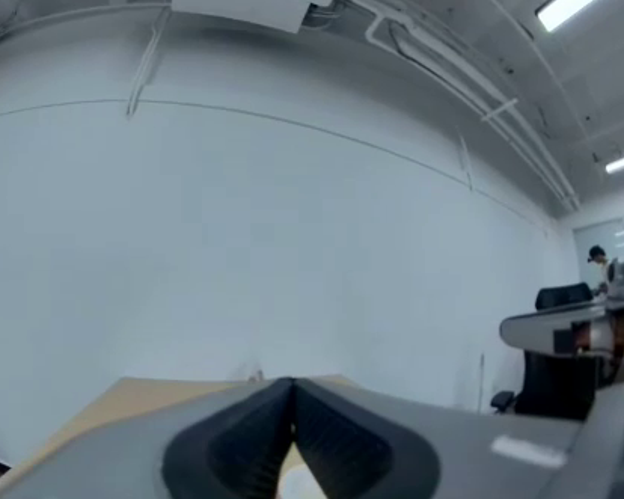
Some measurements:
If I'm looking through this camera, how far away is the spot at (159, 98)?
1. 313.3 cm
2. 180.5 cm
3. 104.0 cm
3
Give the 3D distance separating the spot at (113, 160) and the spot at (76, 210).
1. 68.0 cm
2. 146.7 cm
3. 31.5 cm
3
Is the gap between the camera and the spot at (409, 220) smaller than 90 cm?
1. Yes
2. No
2
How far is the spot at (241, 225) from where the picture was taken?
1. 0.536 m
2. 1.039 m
2
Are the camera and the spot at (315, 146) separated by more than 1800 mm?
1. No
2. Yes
1
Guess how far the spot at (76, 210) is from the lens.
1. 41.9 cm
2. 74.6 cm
2
